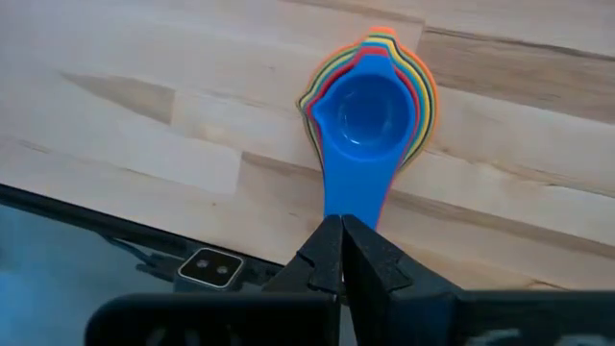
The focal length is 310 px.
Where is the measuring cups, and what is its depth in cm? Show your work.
Position in the image: (370, 106)
Endpoints: (324, 187), (404, 49)
Size in pixels = √((404 - 324)² + (187 - 49)²) = 160 px
Actual size ≈ 9.5 cm
Depth = focal length · actual size / size in pixels = 310 · 9.5 / 160 = 18.4 cm
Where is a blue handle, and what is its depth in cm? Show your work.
Position in the image: (351, 197)
Endpoints: (320, 127), (404, 148)
Size in pixels = √((404 - 320)² + (148 - 127)²) = 87 px
Actual size ≈ 5.2 cm
Depth = focal length · actual size / size in pixels = 310 · 5.2 / 87 = 18.5 cm
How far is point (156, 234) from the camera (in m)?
0.302
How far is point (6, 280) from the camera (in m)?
0.342
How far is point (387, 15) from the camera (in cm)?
23.4
